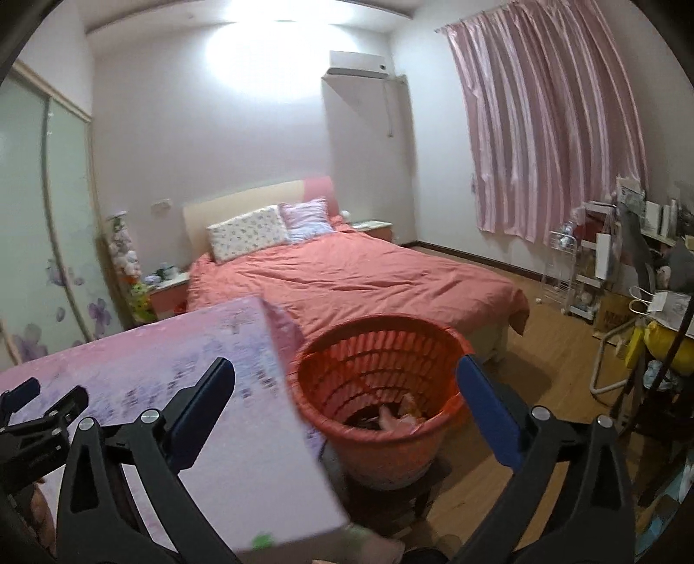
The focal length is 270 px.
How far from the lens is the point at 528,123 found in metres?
1.507

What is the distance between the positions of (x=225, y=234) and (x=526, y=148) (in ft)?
8.658

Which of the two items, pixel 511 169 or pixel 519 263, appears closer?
pixel 511 169

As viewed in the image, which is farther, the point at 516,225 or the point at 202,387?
the point at 516,225

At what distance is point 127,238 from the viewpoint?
1.681 meters

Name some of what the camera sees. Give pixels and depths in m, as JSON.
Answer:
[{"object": "basket", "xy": [382, 369], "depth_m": 0.514}]

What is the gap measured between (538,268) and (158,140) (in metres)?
3.591

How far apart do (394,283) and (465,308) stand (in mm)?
387

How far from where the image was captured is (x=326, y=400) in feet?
1.455

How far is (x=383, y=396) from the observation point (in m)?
0.531

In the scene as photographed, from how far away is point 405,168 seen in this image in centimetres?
298.5

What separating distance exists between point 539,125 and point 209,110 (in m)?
2.854

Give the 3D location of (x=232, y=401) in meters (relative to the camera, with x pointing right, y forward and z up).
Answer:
(-0.153, 0.310, -0.158)

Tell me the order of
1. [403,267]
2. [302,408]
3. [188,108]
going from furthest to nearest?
[188,108]
[403,267]
[302,408]

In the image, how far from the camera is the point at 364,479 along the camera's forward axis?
34.6cm

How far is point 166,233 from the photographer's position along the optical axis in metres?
1.978

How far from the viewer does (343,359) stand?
1.589 ft

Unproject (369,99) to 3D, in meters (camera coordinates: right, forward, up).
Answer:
(0.256, 2.537, 2.081)
